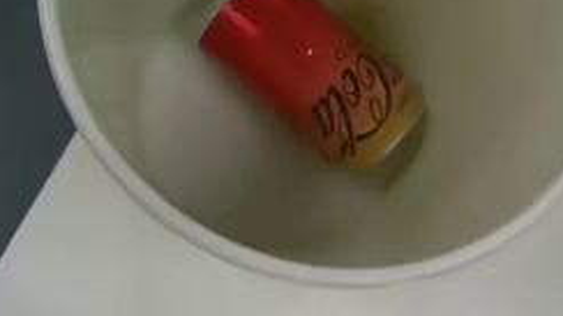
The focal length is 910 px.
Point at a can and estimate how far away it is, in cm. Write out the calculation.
Location: (314, 72)
Opposite edges: (275, 115), (352, 30)
Apparent size = sqrt((352 - 275)^2 + (115 - 30)^2) = 115 px
True size ≈ 6.2 cm
Distance from the camera = focal length * true size / apparent size = 910 * 6.2 / 115 = 49.1 cm
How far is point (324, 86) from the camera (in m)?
0.47
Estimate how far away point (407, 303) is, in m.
0.54
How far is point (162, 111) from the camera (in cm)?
51.6
